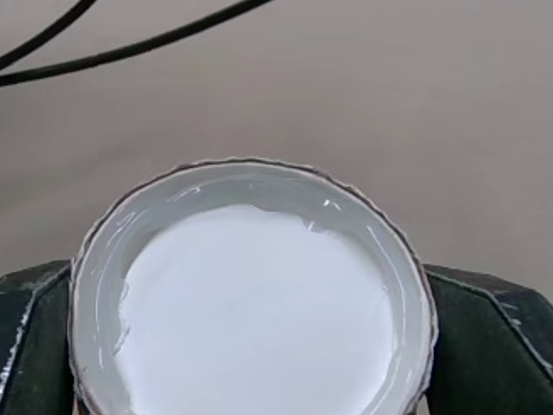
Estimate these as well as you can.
Q: Can you measure the point at [147, 254] to the point at [224, 304] in m? Answer in a sentence.
A: The actual distance between the point at [147, 254] and the point at [224, 304] is close to 0.014 m.
Q: What's the distance to the point at [222, 244] from the camera position in m? Answer in a sentence.
A: From the lens, the point at [222, 244] is about 0.097 m away.
Q: what is distance of the point at [350, 333] to the camera
Measure in m. Answer in a sentence.
A: The photo places the point at [350, 333] at a depth of 0.090 m.
Q: Camera distance of the point at [209, 212] in m? Answer in a sentence.
A: The distance from the camera to the point at [209, 212] is 0.100 m.
Q: Camera distance of the point at [432, 276] in m? Answer in a sentence.
A: The distance between the lens and the point at [432, 276] is 0.101 m.
Q: Need depth of the point at [147, 254] from the camera. Measure in m. Use a full sentence.
A: The distance from the camera to the point at [147, 254] comes out to 0.094 m.
